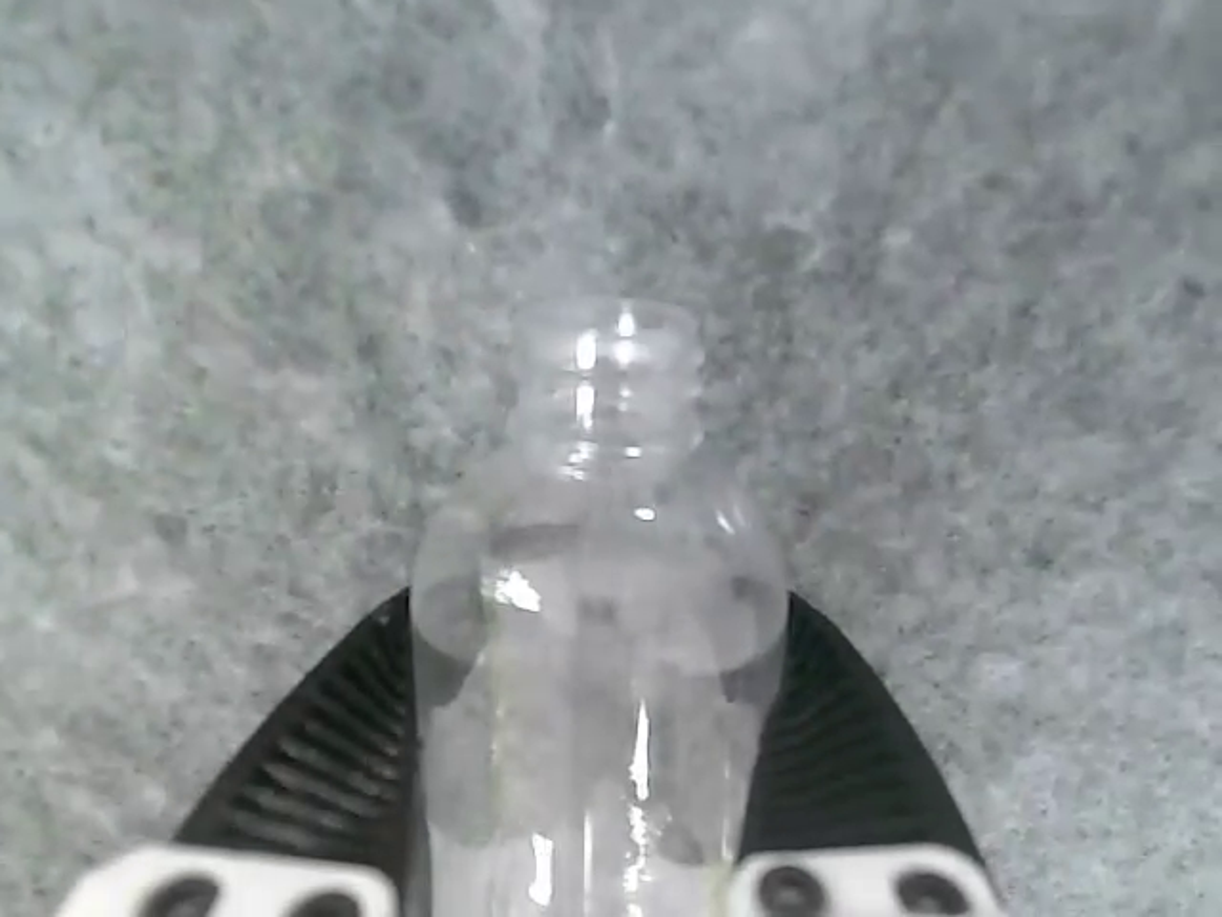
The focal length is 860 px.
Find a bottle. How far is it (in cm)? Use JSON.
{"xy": [600, 600], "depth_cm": 11.0}
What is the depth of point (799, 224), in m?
0.103
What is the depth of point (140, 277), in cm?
10.3
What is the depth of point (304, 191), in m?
0.100
